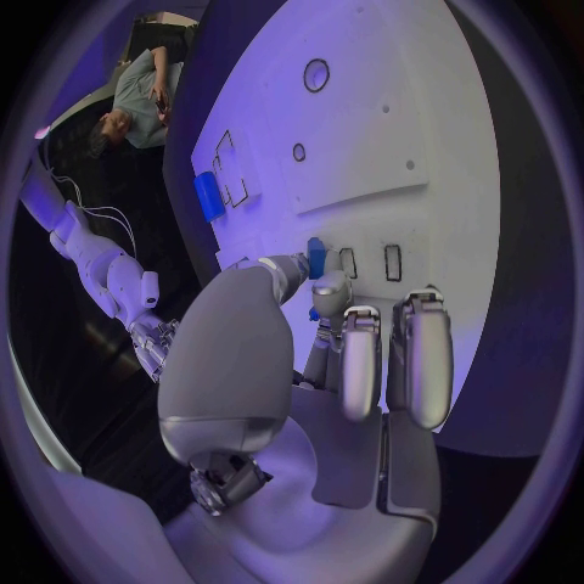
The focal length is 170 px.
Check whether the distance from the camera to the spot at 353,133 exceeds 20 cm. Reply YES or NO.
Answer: NO
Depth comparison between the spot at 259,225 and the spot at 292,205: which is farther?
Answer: The spot at 259,225
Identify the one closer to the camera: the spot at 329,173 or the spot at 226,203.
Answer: The spot at 329,173
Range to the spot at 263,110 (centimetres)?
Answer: ~12.3 cm
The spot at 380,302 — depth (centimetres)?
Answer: ~13.0 cm
